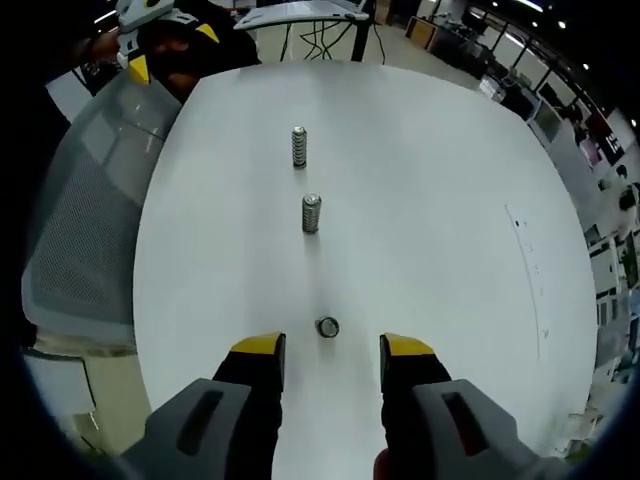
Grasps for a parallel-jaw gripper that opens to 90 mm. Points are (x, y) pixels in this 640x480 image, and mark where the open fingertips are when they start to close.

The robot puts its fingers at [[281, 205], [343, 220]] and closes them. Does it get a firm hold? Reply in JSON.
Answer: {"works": true}

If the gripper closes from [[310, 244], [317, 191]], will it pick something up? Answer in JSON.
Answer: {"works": true}

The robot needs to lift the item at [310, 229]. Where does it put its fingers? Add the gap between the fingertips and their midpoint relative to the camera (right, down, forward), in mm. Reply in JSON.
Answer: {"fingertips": [[295, 199], [326, 235]], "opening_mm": 46, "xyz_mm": [-16, -25, 192]}

